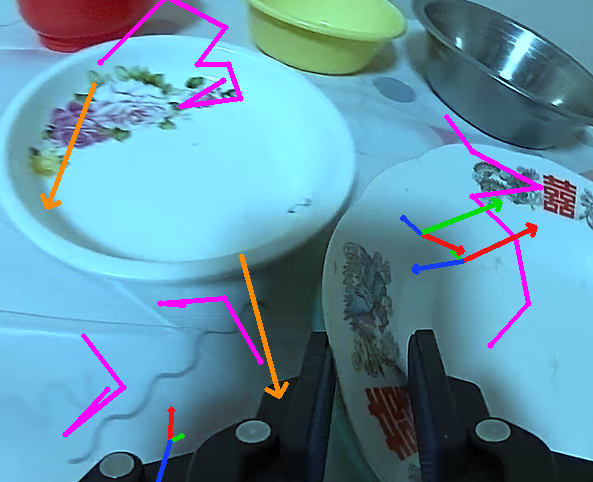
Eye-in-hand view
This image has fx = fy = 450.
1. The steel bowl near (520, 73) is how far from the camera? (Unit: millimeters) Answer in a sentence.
It's roughly 316 millimeters from the lens.
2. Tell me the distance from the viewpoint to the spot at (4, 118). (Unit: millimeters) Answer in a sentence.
I'd say 151 millimeters.
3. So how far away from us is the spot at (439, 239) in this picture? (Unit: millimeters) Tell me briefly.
Depth: 161 millimeters.
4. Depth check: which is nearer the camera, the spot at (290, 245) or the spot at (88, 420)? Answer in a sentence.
The closer one is the spot at (88, 420).
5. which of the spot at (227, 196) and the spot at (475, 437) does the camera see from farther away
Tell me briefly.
Farther: the spot at (227, 196)
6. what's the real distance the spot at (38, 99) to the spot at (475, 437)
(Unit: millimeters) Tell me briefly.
~201 millimeters
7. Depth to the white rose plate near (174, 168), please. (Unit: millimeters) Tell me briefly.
Roughly 186 millimeters.
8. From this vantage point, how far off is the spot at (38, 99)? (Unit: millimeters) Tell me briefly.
About 168 millimeters from the camera.
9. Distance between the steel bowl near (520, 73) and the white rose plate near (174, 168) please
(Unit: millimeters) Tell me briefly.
About 288 millimeters.
